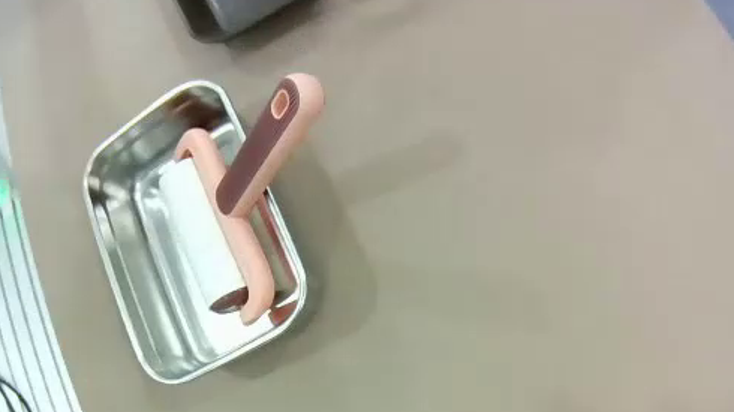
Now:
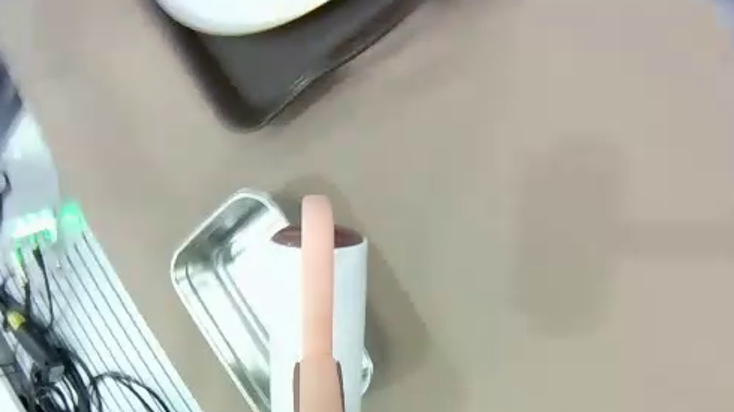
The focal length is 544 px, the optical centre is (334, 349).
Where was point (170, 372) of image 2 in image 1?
[48, 376]
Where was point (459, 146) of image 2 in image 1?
[438, 79]
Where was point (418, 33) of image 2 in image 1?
out of view
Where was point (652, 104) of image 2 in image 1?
[643, 60]
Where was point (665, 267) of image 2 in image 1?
[660, 222]
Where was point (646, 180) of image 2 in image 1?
[638, 129]
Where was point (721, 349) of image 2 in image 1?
[725, 324]
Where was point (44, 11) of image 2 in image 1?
out of view
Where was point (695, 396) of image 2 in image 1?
[698, 382]
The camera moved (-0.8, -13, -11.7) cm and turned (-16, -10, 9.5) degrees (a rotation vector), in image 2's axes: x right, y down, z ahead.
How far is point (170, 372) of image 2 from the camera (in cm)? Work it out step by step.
Same point in image 1: (48, 376)
Lens distortion: too large to triangulate
Estimated depth ≈ 78.8 cm
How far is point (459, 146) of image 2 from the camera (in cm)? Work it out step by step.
Same point in image 1: (438, 79)
Lens distortion: too large to triangulate
Estimated depth ≈ 37.0 cm
